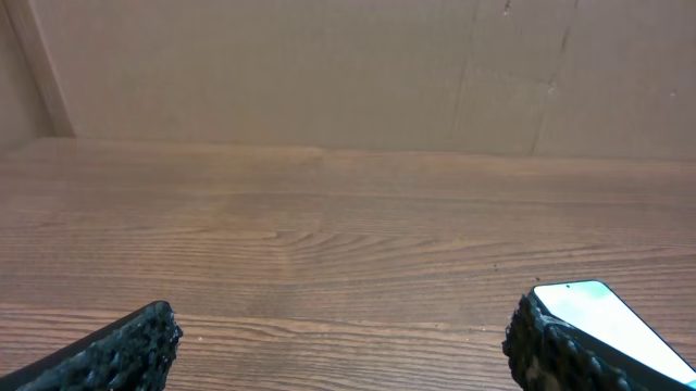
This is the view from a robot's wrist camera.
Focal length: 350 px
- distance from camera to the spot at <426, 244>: 15.3 inches
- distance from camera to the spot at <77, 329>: 11.2 inches
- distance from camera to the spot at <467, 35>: 20.7 inches
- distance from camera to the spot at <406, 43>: 21.0 inches
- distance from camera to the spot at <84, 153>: 22.6 inches
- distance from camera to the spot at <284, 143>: 24.3 inches
